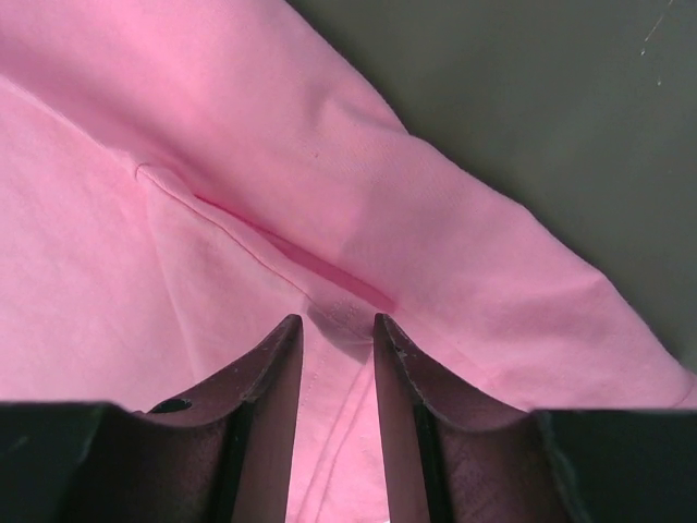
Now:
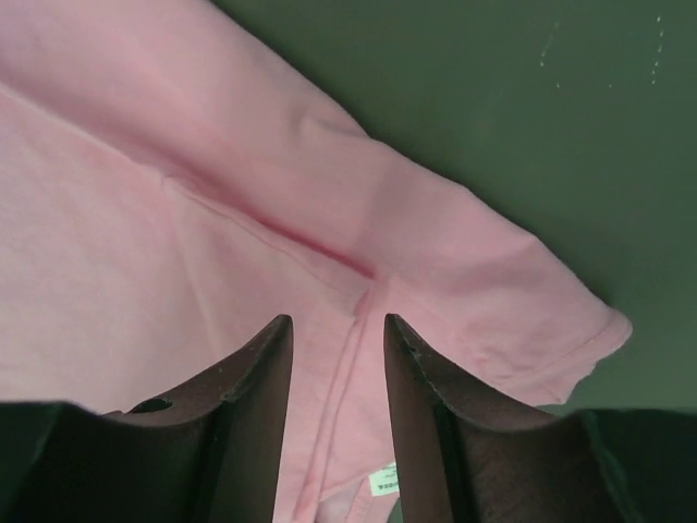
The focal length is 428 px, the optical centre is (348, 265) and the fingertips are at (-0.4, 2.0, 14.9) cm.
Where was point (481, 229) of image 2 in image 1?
[537, 260]
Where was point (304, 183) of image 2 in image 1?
[318, 185]
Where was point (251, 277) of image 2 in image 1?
[243, 295]
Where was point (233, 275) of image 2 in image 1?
[221, 291]
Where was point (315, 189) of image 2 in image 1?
[332, 193]
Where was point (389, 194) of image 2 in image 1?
[425, 207]
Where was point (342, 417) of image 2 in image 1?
[342, 460]
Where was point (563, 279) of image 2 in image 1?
[633, 333]
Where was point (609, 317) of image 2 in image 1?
[687, 387]
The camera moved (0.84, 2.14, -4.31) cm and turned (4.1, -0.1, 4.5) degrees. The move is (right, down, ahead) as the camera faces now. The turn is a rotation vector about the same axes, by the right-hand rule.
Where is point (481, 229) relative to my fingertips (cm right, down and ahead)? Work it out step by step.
Same point in image 1: (537, 260)
Lens distortion: small
With the camera's turn undone = (537, 260) rotated by (-4.1, 0.1, -4.5) degrees = (538, 276)
Shift in x = 538 - 481 = 57 px
Pixels from centre = 538 - 348 = 190 px
Depth = (focal length · move right - pixels from centre · move ahead) / shift = (428 · 0.84 - 190 · (-4.31)) / 57 = (359.52 - (-818.9)) / 57 = 1178.42 / 57 = 20.7 cm
Right of the camera = (x - centre x) · depth / focal length = (481 - 348) · 20.7 / 428 = 6.4 cm
Down from the camera = (y - centre y) · depth / focal length = (229 - 265) · 20.7 / 428 = -1.7 cm
Offset = (right, down, depth) - fingertips = (6.4, -1.7, 20.7) - (-0.4, 2.0, 14.9) = (6.8, -3.7, 5.8) cm
Between the fingers? no
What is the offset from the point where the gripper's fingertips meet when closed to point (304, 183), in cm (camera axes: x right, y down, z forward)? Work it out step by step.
Same point in image 1: (318, 185)
Lens distortion: small
With the camera's turn undone = (318, 185) rotated by (-4.1, 0.1, -4.5) degrees = (314, 219)
Shift in y = 219 - 183 = 36 px
Pixels from centre = 219 - 265 = -46 px
Depth = (focal length · move down - pixels from centre · move ahead) / shift = (428 · 2.14 - (-46) · (-4.31)) / 36 = (915.92 - 198.26) / 36 = 717.66 / 36 = 19.9 cm
Right of the camera = (x - centre x) · depth / focal length = (304 - 348) · 19.9 / 428 = -2.0 cm
Down from the camera = (y - centre y) · depth / focal length = (183 - 265) · 19.9 / 428 = -3.8 cm
Offset = (right, down, depth) - fingertips = (-2.0, -3.8, 19.9) - (-0.4, 2.0, 14.9) = (-1.6, -5.8, 5.0) cm
Between the fingers? no
